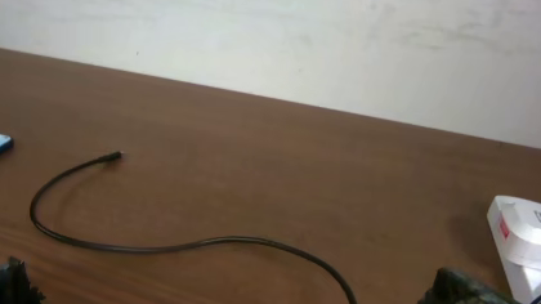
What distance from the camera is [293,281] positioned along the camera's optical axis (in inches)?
13.18

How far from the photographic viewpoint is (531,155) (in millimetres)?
580

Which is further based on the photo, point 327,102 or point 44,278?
point 327,102

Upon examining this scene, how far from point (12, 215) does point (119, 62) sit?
1.246 feet

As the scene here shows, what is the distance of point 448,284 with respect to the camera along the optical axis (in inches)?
3.62

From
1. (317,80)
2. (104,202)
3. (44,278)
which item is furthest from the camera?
(317,80)

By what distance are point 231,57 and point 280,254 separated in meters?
0.361

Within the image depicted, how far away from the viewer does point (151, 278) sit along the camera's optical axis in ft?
1.039

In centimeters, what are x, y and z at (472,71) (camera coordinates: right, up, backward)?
(26.5, 10.7, -57.2)

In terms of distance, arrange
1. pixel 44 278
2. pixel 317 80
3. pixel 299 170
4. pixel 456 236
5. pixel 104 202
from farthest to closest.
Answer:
1. pixel 317 80
2. pixel 299 170
3. pixel 456 236
4. pixel 104 202
5. pixel 44 278

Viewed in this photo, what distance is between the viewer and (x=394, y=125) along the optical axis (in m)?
0.611

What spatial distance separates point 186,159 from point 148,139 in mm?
62

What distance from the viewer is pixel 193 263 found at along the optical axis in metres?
0.336

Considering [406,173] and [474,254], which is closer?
[474,254]

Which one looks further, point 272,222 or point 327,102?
point 327,102

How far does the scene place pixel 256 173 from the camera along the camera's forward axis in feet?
1.518

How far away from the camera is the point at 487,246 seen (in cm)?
40.5

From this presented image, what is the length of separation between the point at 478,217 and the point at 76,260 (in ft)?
1.256

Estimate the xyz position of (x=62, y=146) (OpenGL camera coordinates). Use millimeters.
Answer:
(-239, 6, -460)

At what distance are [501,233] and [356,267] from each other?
126 millimetres

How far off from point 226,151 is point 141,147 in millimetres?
100

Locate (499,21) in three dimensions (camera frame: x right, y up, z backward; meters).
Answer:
(0.283, 0.164, -0.537)

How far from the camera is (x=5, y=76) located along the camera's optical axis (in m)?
0.602
